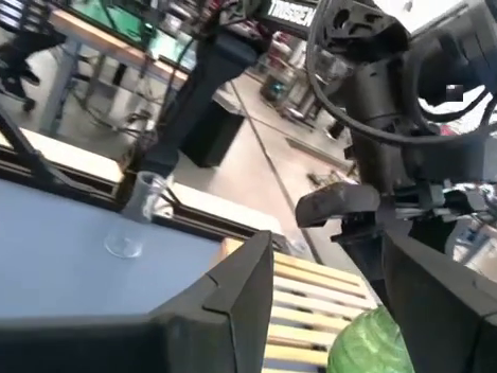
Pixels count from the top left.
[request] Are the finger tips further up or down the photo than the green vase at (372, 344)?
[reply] up
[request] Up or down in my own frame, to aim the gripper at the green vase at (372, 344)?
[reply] down
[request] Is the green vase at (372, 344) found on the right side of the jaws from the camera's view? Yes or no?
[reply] yes
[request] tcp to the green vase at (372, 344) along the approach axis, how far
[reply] 12 cm
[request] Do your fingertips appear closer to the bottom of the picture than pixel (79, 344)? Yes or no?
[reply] no
